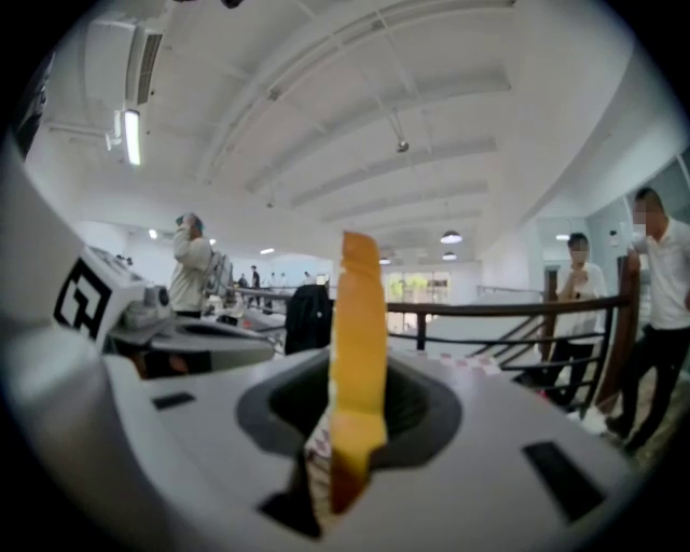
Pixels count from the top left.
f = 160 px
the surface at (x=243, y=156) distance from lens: 2.52 m.
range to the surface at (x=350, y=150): 2.74 m.
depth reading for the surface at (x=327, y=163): 3.13 m.
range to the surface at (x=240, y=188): 3.59 m.
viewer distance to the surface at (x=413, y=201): 4.16 m.
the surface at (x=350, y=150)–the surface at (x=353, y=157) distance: 0.23 m.
